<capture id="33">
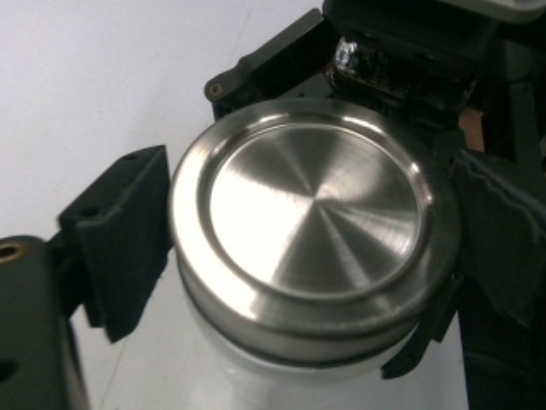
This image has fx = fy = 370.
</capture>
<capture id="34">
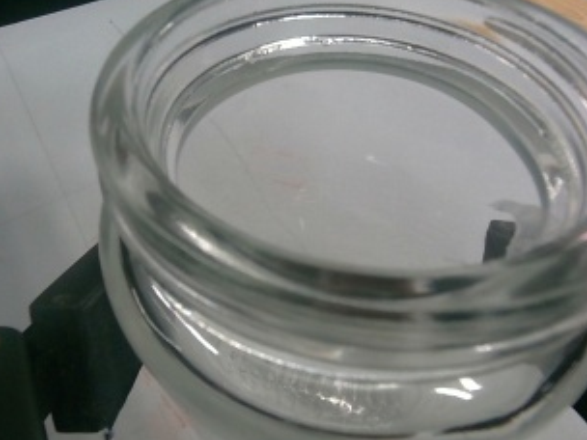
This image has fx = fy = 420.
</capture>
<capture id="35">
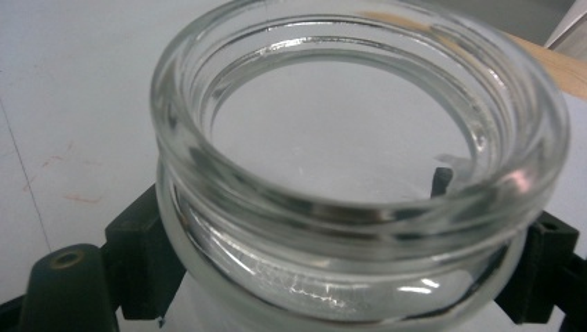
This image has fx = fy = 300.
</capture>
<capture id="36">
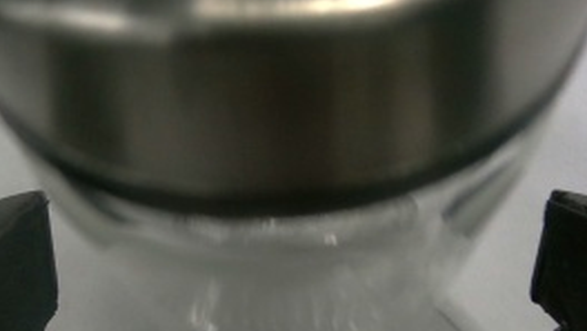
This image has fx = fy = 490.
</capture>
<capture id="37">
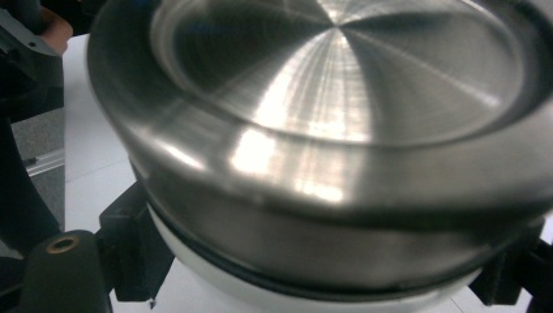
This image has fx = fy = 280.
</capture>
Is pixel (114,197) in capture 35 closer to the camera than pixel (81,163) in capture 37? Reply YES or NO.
YES.
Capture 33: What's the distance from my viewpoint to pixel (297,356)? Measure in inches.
3.3
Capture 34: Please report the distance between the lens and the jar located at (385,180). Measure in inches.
9.7
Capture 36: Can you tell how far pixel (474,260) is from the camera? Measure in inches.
5.2
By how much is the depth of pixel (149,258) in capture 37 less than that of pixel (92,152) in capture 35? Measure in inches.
3.8
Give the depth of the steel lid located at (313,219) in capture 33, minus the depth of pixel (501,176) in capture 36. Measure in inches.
-2.2
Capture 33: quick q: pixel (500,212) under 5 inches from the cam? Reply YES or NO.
YES.
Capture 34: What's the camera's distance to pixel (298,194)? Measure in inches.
9.4
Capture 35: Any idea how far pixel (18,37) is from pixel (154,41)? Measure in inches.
4.2
